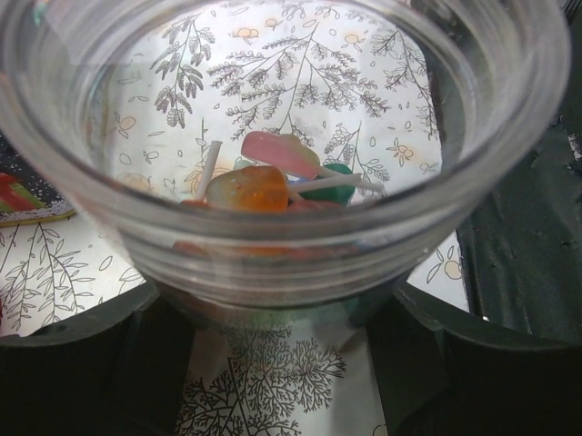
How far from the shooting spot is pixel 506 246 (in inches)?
6.40

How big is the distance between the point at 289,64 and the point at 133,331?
18.4 cm

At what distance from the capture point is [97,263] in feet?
0.505

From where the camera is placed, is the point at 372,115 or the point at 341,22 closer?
the point at 372,115

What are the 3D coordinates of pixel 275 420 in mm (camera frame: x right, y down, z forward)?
(-3, 71, 127)

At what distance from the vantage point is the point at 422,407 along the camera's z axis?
0.259 ft

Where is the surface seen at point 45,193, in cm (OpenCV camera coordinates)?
(-9.9, -1.2, 14.7)

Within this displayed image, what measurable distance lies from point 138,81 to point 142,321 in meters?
0.170

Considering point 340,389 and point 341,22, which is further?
point 341,22

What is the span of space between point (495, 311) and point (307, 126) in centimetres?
12.4

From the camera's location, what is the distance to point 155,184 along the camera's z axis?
0.173 m

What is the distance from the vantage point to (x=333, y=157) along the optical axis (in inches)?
7.14

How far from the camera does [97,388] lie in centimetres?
6.5

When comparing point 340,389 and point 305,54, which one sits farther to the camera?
point 305,54

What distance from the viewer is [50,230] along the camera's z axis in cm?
16.1

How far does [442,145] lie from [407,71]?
5.7cm

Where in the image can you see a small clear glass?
[291,244]

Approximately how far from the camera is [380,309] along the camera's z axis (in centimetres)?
11.4
